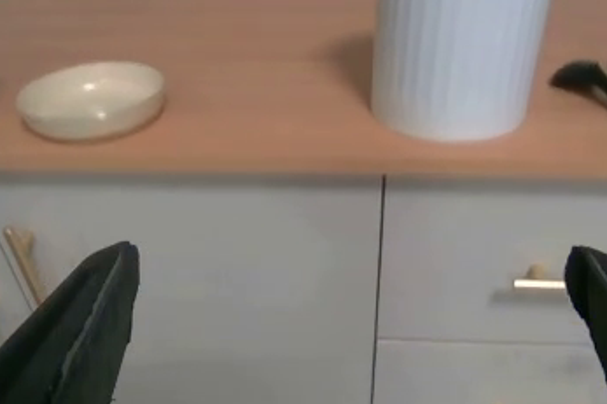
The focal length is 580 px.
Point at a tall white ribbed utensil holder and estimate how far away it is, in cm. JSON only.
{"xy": [462, 7], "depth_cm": 41.0}
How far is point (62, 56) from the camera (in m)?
0.669
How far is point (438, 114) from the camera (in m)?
0.458
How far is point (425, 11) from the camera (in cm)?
42.0
